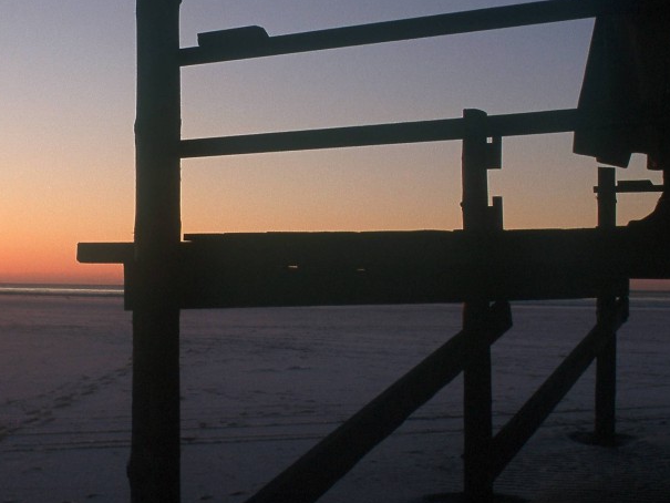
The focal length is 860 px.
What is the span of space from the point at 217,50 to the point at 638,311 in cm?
2396

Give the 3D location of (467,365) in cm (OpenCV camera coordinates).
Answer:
(75, 64, 502)

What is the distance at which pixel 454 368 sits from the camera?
428 centimetres

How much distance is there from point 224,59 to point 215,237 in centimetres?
71

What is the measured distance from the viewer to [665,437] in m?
7.46

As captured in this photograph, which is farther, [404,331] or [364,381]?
[404,331]

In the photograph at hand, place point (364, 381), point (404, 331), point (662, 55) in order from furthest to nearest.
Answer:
point (404, 331), point (364, 381), point (662, 55)

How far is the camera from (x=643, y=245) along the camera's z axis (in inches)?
109

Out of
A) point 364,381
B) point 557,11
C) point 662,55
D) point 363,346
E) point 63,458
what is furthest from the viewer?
point 363,346

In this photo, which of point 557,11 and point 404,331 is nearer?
point 557,11

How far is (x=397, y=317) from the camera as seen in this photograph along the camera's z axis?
21.0 m

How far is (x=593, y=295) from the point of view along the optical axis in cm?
531

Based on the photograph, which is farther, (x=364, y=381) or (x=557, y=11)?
(x=364, y=381)

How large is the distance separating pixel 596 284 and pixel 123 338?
528 inches

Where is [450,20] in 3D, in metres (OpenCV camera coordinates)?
(0.38, -0.77, 2.85)

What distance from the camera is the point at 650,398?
962 centimetres

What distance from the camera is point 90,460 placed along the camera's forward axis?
642 cm

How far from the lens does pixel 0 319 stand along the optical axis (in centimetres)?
2136

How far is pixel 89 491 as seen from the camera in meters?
5.65

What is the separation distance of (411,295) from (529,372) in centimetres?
865

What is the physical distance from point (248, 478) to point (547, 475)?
2078 millimetres

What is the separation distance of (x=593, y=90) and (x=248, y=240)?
4.96ft

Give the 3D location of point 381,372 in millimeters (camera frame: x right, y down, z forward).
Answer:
(594, 1568, 11423)
